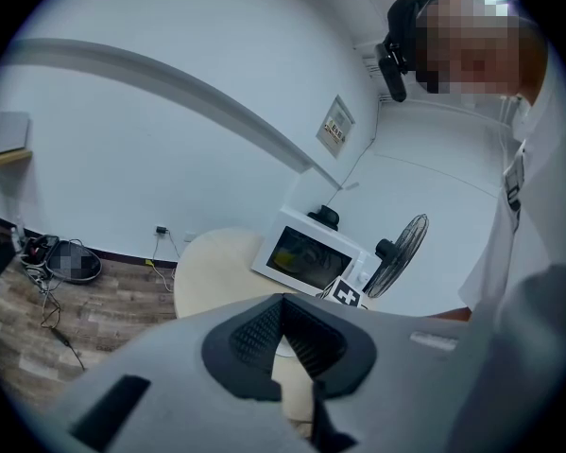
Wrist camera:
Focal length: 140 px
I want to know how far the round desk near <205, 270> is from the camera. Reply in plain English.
That's 15.6 inches.

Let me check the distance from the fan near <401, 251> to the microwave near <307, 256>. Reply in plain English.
Looks like 36.9 inches.

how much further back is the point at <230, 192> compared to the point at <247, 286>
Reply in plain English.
My estimate is 28.4 inches.

